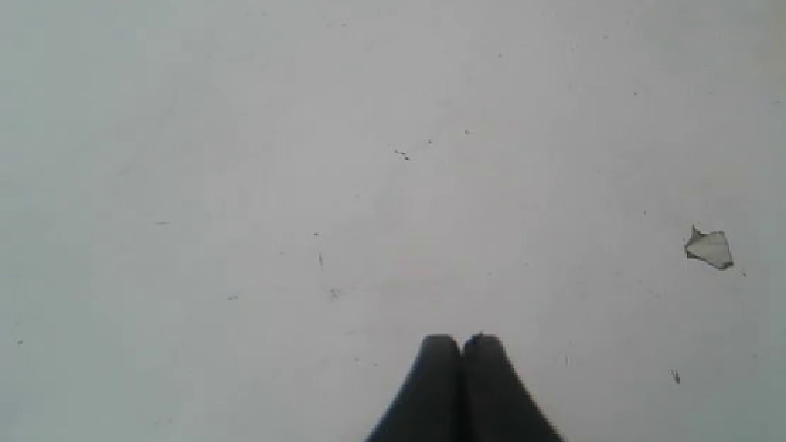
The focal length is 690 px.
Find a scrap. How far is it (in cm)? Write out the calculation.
Position in the image: (708, 245)
Opposite edges: (688, 239), (731, 254)
Size in the image = sqrt((731 - 688)**2 + (254 - 239)**2) = 46 px
Physical size ~ 1.8 cm
Distance from the camera = focal length * physical size / size in the image = 690 * 1.8 / 46 = 27.0 cm
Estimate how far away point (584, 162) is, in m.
0.32
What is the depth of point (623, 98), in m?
0.36
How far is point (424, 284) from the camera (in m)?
0.26
